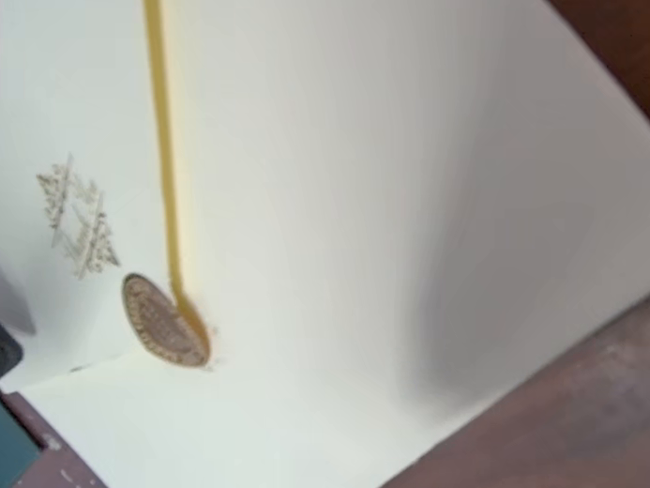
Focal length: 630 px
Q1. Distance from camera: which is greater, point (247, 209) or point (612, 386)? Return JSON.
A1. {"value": "point (247, 209)"}

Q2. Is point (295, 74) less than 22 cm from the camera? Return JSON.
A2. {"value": true}

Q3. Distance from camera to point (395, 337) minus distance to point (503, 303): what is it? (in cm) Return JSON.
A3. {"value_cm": 2.0}

